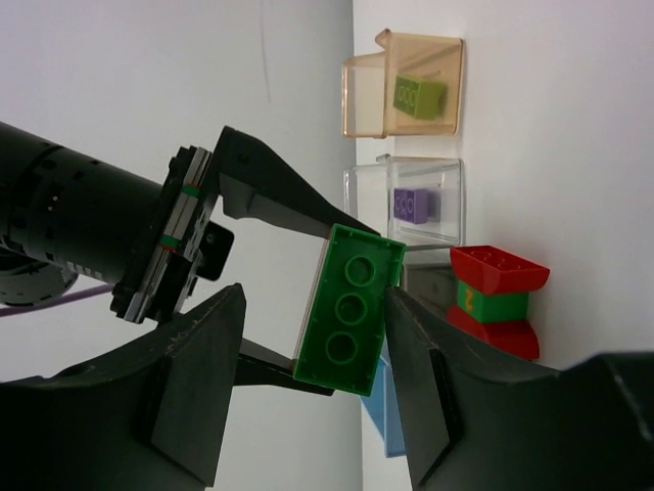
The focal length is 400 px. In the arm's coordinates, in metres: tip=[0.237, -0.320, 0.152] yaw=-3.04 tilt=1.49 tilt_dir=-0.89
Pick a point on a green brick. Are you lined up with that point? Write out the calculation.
Green brick: pixel (339, 347)
Spot straight below the gripper: (646, 291)
Gap right in the picture ≈ -0.014 m
Gap up in the picture ≈ -0.021 m
Picture right, in the arm's axes = (cos(yaw), sin(yaw)) = (cos(-3.04), sin(-3.04)) = (-0.995, -0.101)
Picture up, in the arm's axes = (-sin(yaw), cos(yaw)) = (0.101, -0.995)
Move = gap right × picture right + gap up × picture up = -0.014 × (-0.995, -0.101) + (-0.021) × (0.101, -0.995) = (0.012, 0.022) m
New position = tip + move = (0.237, -0.320) + (0.012, 0.022) = (0.249, -0.298) m
Distance to move = √(0.012² + 0.022²) = 0.025 m
Lined up (within 0.02 m)? 0.025 ≥ 0.02, so no
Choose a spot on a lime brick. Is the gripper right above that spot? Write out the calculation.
Lime brick: pixel (419, 97)
Spot straight below the gripper: (646, 291)
Gap right in the picture ≈ -0.136 m
Gap up in the picture ≈ 0.155 m
Picture right, in the arm's axes = (cos(yaw), sin(yaw)) = (cos(-3.04), sin(-3.04)) = (-0.995, -0.101)
Picture up, in the arm's axes = (-sin(yaw), cos(yaw)) = (0.101, -0.995)
Move = gap right × picture right + gap up × picture up = -0.136 × (-0.995, -0.101) + 0.155 × (0.101, -0.995) = (0.151, -0.140) m
New position = tip + move = (0.237, -0.320) + (0.151, -0.140) = (0.388, -0.460) m
Distance to move = √(0.151² + (-0.140)²) = 0.206 m
Lined up (within 0.02 m)? 0.206 ≥ 0.02, so no
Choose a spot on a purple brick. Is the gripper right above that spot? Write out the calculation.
Purple brick: pixel (412, 202)
Spot straight below the gripper: (646, 291)
Gap right in the picture ≈ -0.201 m
Gap up in the picture ≈ 0.086 m
Picture right, in the arm's axes = (cos(yaw), sin(yaw)) = (cos(-3.04), sin(-3.04)) = (-0.995, -0.101)
Picture up, in the arm's axes = (-sin(yaw), cos(yaw)) = (0.101, -0.995)
Move = gap right × picture right + gap up × picture up = -0.201 × (-0.995, -0.101) + 0.086 × (0.101, -0.995) = (0.209, -0.065) m
New position = tip + move = (0.237, -0.320) + (0.209, -0.065) = (0.446, -0.385) m
Distance to move = √(0.209² + (-0.065)²) = 0.219 m
Lined up (within 0.02 m)? 0.219 ≥ 0.02, so no
